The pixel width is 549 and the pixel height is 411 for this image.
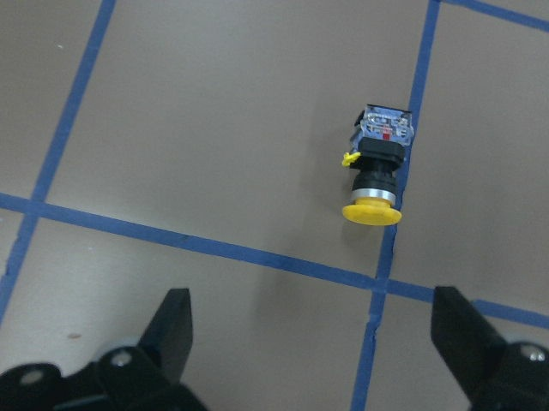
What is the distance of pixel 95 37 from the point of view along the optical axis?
28.1 cm

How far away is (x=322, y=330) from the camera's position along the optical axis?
262mm

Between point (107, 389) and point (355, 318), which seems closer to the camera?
point (107, 389)

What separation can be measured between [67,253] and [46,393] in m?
0.18

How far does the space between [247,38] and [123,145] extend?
0.388 feet

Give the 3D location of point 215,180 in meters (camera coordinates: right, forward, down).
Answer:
(-0.045, 0.272, -0.016)

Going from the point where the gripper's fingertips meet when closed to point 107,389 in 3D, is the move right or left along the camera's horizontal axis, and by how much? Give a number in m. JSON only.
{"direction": "left", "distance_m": 0.051}

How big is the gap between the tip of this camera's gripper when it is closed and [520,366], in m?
0.08

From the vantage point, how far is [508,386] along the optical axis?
8.6 centimetres

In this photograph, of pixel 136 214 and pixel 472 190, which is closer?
pixel 136 214

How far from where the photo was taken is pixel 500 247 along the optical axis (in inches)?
11.30

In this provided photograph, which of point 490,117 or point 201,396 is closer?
point 201,396

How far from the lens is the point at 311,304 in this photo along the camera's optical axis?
0.868 ft

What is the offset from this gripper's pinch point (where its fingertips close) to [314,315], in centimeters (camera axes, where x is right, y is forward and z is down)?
(1.0, 10.4, 3.4)

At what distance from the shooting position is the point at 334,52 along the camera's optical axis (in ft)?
0.98

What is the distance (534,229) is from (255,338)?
0.22 meters

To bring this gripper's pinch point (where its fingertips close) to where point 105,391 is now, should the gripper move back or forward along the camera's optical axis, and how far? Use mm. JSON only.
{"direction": "back", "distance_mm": 70}

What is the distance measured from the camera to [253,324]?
25.8 cm

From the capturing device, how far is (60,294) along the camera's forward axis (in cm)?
24.8

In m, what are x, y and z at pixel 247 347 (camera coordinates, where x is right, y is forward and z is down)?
(-0.022, 0.255, 0.091)

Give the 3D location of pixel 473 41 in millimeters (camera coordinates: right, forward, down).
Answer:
(152, 315, -129)

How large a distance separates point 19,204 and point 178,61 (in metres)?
0.14

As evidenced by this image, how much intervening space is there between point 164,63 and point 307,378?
9.23 inches

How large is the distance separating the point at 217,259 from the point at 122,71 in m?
0.15

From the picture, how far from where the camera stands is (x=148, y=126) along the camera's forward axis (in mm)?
274

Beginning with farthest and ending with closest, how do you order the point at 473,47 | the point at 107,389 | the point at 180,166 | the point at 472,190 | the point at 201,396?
the point at 473,47 > the point at 472,190 > the point at 180,166 > the point at 201,396 > the point at 107,389

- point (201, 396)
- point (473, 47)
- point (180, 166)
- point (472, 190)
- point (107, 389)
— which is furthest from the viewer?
point (473, 47)
